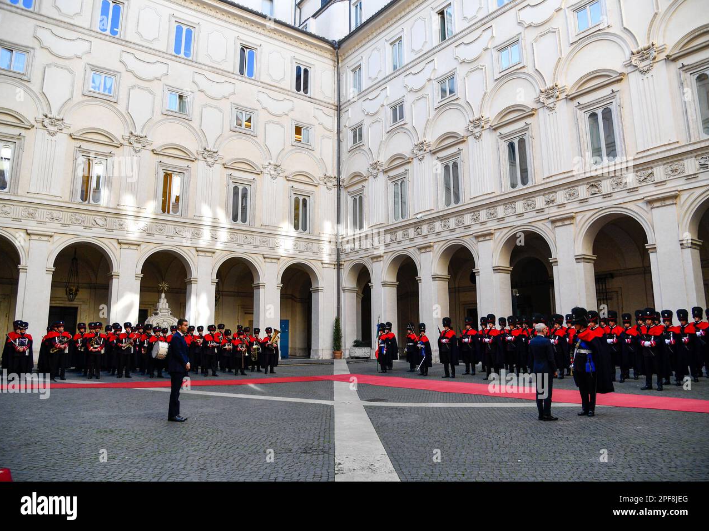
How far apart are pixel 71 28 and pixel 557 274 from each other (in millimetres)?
24485

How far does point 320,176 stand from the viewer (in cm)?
2887

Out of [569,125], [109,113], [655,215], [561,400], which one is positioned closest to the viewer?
[561,400]

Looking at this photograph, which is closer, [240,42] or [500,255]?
[500,255]

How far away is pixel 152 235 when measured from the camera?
23009 mm

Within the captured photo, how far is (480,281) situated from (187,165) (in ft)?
52.0

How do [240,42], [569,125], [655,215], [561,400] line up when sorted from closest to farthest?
[561,400], [655,215], [569,125], [240,42]

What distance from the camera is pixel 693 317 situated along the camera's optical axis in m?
13.1

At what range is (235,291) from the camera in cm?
3001

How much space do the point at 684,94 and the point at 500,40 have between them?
27.9 ft

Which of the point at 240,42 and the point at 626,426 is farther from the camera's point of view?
the point at 240,42

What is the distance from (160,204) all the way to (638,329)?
69.0 feet

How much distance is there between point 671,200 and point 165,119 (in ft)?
73.7

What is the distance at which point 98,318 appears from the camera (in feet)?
84.2

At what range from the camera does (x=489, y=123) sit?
21.2 meters

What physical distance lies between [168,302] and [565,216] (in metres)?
21.9

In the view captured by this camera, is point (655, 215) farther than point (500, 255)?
No

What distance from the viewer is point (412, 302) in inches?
1183

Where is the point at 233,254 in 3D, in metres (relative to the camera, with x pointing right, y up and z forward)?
(-6.42, 0.57, 25.04)

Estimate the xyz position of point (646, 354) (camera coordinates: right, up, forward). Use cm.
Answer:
(687, -209, 1113)

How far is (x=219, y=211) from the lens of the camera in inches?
991

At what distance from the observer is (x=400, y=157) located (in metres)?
25.6

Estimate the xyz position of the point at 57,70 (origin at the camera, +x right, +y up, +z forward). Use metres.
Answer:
(-13.65, 8.98, 21.73)
